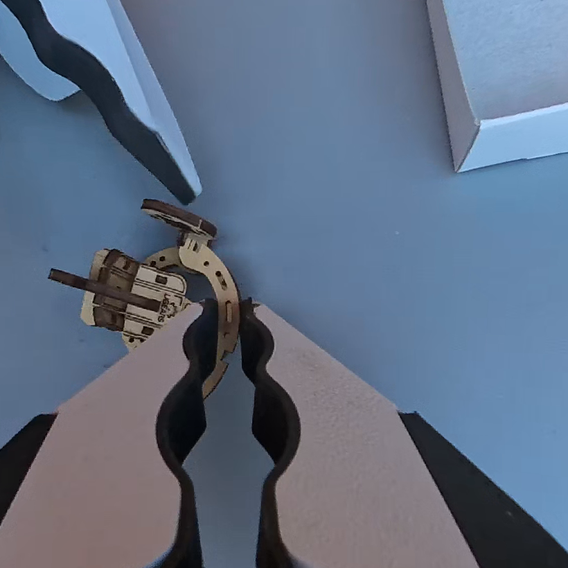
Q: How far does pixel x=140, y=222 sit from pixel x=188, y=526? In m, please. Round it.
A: Roughly 0.13 metres
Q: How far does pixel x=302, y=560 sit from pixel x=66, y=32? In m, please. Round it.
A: Roughly 0.12 metres
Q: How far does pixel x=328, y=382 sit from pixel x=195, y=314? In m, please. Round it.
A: Roughly 0.04 metres
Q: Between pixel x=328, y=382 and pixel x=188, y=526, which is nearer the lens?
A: Pixel x=188, y=526
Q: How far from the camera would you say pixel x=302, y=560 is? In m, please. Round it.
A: Roughly 0.07 metres
